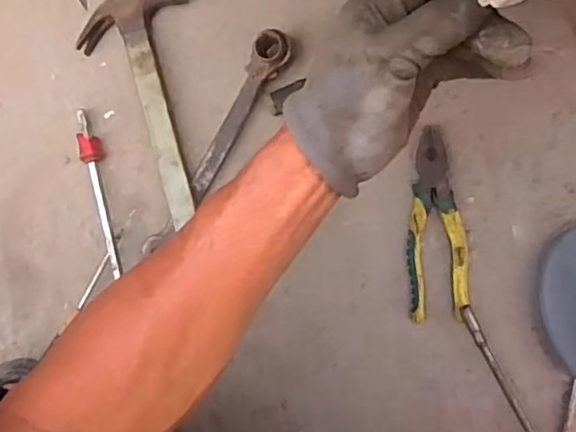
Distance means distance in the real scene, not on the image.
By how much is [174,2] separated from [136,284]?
1.282 ft

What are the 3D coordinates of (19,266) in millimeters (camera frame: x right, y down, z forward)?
(-305, 58, 702)

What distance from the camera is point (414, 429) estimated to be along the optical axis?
61.3cm

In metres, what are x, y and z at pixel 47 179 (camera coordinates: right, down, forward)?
(-0.272, -0.042, 0.699)

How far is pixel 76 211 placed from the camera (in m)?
0.692

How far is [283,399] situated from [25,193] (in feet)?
1.219

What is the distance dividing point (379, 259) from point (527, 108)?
206 millimetres

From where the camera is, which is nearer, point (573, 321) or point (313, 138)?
point (313, 138)

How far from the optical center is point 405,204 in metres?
0.610

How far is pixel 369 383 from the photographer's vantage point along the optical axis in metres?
0.622

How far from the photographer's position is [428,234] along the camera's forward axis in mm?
616

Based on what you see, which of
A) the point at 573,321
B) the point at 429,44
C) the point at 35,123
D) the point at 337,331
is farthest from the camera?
the point at 35,123

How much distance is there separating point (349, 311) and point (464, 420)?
0.154m

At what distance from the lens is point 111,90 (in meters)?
0.683

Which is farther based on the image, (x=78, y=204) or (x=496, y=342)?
(x=78, y=204)

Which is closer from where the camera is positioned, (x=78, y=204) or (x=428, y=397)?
(x=428, y=397)

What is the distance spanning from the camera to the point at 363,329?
2.052 ft

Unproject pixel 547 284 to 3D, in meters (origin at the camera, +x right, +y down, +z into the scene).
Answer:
(0.248, 0.066, 0.580)

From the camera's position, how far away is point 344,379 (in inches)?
24.75

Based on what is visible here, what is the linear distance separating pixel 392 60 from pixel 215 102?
37.3 centimetres

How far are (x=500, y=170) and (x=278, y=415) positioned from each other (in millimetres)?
337

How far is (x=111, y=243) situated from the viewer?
0.653 m

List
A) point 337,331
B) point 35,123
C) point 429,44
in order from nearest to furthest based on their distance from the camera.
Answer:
point 429,44 < point 337,331 < point 35,123
